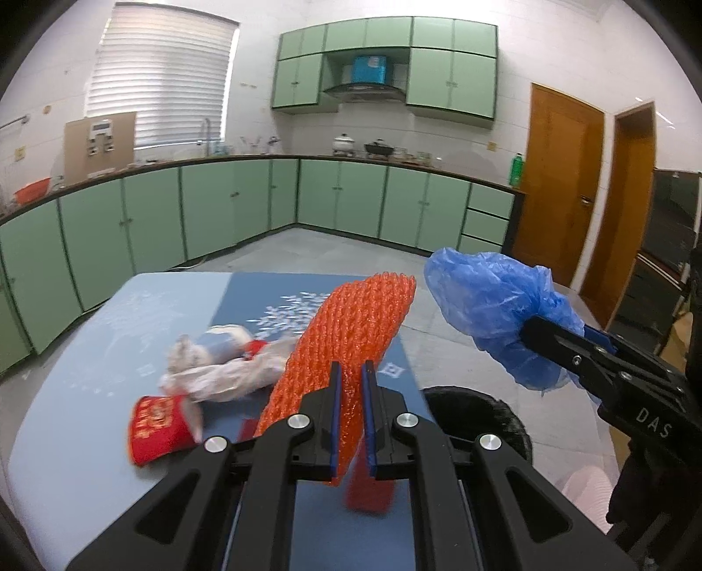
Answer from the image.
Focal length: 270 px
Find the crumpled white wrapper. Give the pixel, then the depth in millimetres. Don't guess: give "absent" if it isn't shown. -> (220, 374), 243 millimetres
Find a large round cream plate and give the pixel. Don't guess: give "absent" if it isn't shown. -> absent
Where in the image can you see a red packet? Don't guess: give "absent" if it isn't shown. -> (158, 422)
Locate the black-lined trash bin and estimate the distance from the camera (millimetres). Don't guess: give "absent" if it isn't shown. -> (483, 422), 567 millimetres
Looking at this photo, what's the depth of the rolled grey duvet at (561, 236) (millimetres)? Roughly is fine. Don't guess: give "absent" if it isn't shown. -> absent
